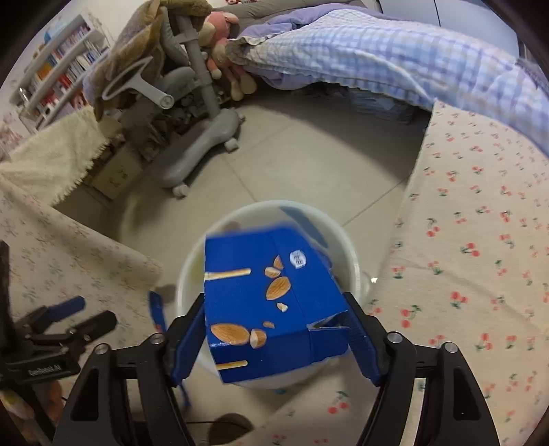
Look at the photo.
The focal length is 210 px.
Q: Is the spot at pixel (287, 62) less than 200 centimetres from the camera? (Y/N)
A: Y
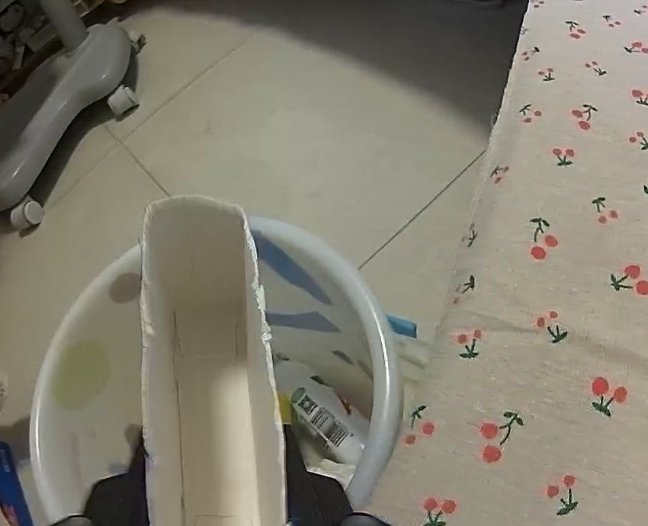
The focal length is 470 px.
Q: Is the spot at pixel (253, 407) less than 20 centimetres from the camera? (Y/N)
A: Y
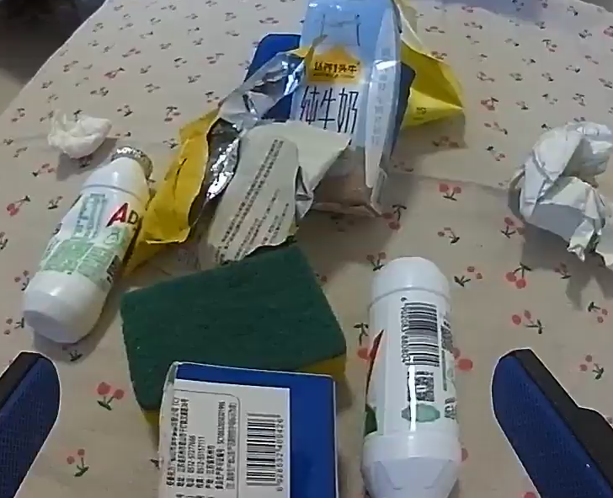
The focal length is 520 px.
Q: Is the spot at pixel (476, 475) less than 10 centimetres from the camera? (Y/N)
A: N
